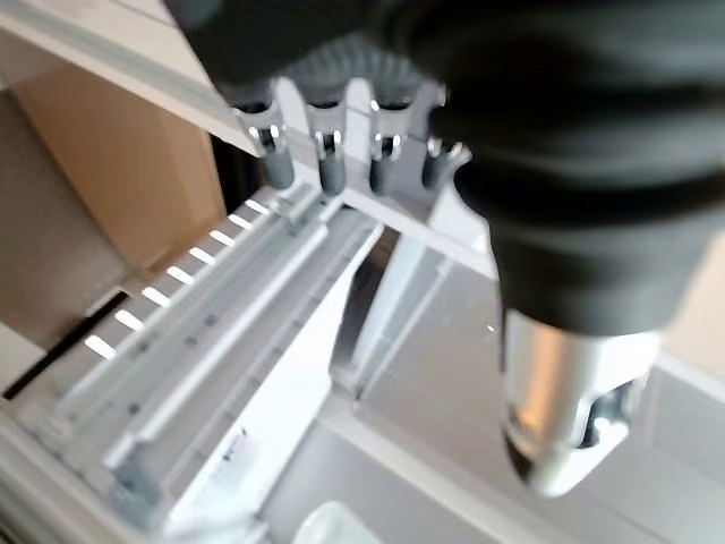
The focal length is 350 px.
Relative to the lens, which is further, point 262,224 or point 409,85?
point 262,224

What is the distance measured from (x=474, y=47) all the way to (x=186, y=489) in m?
0.302

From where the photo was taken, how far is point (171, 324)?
0.336 meters

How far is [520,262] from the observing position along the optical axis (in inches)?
2.46

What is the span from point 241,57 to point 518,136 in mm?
68

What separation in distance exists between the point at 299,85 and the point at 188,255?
354 millimetres

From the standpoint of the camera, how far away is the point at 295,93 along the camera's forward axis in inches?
12.36

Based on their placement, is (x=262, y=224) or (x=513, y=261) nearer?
(x=513, y=261)

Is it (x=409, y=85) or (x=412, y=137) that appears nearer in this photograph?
(x=409, y=85)

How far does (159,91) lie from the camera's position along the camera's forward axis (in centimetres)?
36.5

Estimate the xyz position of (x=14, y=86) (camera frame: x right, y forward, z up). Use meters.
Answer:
(-0.673, 0.659, 0.389)

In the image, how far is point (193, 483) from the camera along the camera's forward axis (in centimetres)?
25.4

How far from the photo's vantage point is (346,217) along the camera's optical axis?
0.454 meters

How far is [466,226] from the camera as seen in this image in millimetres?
296

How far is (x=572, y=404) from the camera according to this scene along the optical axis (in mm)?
74

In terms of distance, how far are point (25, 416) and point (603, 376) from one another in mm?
373

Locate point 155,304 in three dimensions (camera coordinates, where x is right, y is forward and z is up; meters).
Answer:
(-0.211, 0.351, -0.012)

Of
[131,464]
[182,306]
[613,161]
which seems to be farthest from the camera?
[182,306]

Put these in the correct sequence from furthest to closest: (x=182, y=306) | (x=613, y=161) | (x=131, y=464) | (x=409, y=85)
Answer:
1. (x=182, y=306)
2. (x=131, y=464)
3. (x=409, y=85)
4. (x=613, y=161)

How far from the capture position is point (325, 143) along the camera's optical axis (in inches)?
6.42

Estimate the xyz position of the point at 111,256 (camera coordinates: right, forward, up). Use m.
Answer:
(-0.739, 1.020, 0.101)
